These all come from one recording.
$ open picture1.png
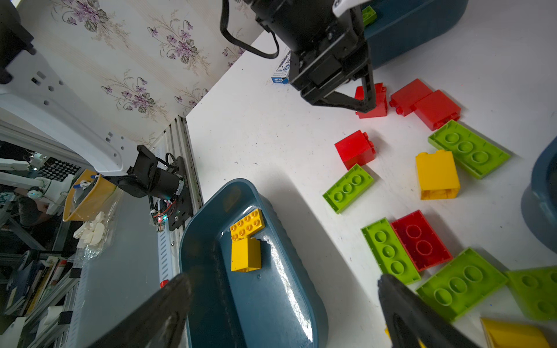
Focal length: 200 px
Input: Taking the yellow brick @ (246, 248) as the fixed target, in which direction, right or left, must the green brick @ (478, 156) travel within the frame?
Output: left
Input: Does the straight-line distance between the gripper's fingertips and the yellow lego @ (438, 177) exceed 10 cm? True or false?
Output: true
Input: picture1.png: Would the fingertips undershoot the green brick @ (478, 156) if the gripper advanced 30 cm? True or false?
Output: false
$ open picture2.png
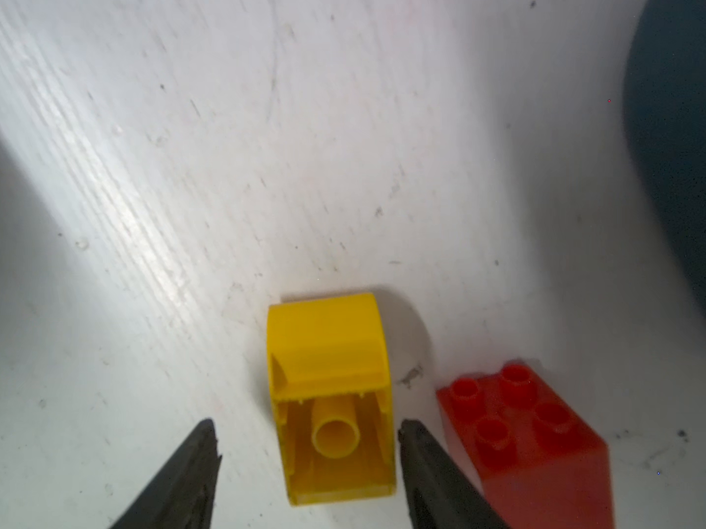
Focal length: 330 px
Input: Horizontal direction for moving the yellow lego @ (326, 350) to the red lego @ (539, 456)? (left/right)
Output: right
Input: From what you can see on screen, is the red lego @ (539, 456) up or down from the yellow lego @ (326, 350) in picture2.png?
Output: down
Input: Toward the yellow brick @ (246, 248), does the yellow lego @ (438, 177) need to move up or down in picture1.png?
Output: down
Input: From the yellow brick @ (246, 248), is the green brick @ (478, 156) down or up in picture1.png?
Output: up
